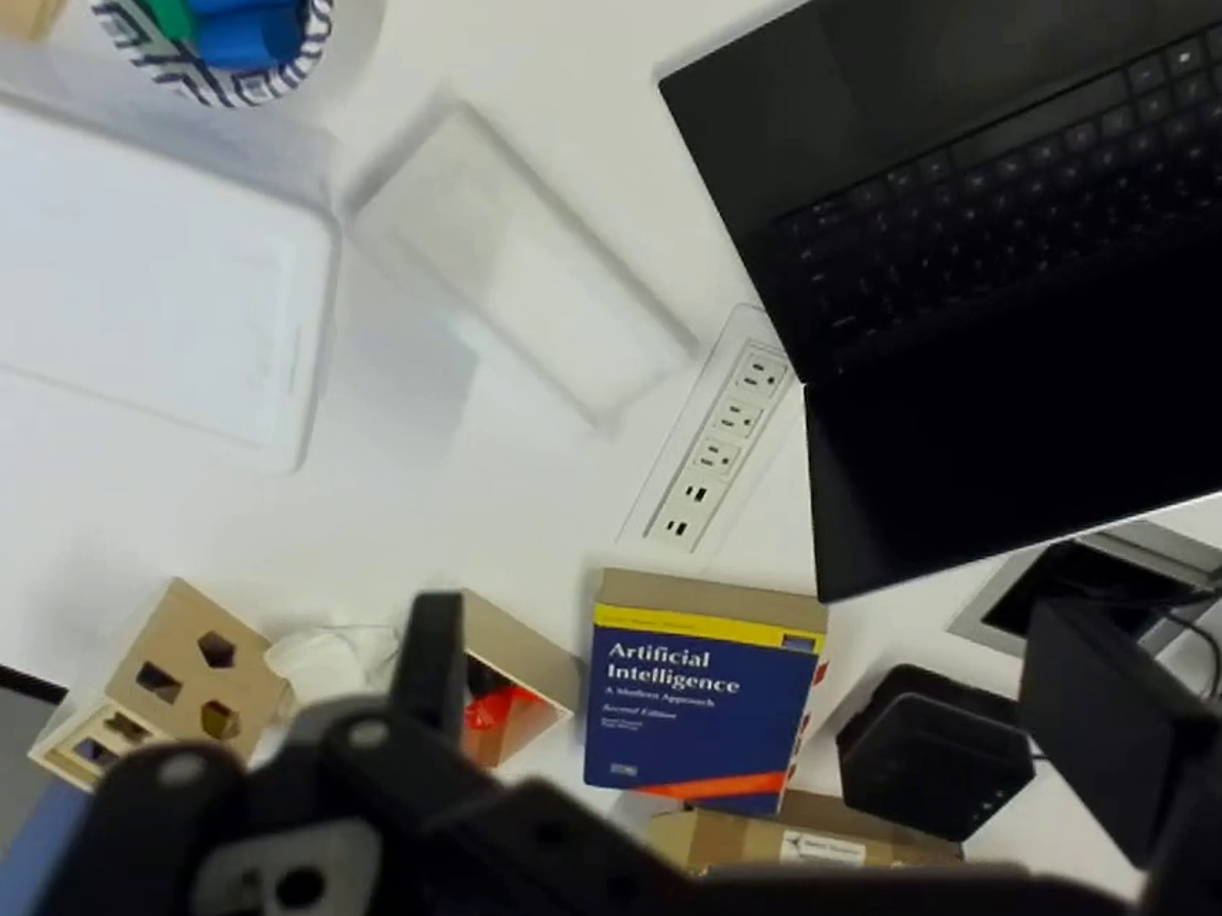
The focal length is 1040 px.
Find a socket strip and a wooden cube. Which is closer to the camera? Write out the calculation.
Socket strip: at (709, 443), depth: about 75.9 cm
Wooden cube: at (189, 669), depth: about 89.1 cm
Depths: 75.9 < 89.1
Closer to the camera: socket strip
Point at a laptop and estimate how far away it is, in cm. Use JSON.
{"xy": [1064, 306], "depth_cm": 63.1}
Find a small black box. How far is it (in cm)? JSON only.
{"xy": [935, 753], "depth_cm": 85.4}
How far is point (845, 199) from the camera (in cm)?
62.9
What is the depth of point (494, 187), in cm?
66.0
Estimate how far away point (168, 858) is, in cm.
9.4
